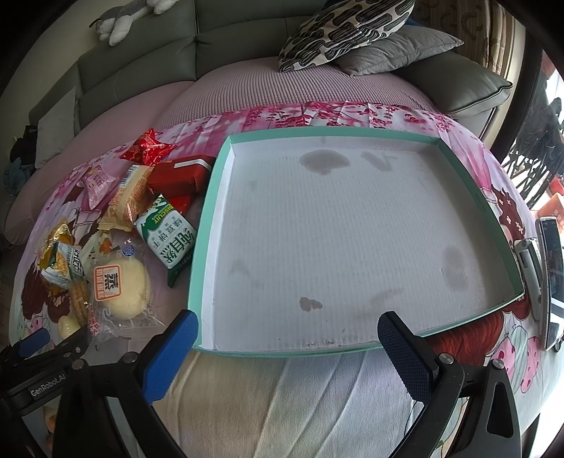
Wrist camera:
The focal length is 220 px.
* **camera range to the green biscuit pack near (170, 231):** 17 cm
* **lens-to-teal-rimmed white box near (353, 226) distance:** 19 cm
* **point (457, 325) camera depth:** 12 cm
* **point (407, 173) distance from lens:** 22 cm
